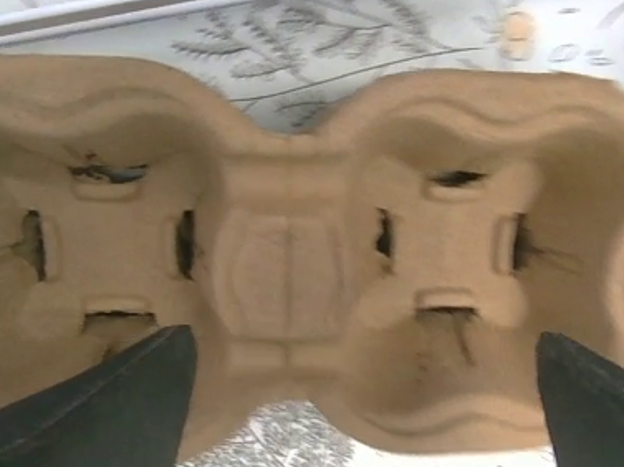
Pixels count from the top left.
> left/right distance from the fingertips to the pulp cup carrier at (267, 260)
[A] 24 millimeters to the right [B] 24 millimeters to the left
[B]
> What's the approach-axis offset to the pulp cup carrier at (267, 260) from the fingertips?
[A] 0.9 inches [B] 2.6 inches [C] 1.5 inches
[A]
